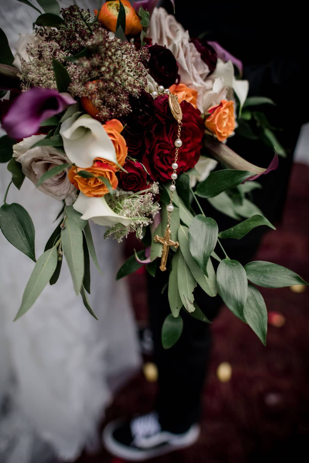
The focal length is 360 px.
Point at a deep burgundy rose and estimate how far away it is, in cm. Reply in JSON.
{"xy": [167, 147], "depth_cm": 33.6}
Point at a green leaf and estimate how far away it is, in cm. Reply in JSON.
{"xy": [73, 251], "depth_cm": 31.6}
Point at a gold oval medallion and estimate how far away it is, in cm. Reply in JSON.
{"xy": [175, 107], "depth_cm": 32.7}
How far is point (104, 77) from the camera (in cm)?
29.6
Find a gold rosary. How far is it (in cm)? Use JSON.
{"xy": [173, 175], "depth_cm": 34.3}
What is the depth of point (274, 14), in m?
0.471
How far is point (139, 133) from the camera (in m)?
0.330
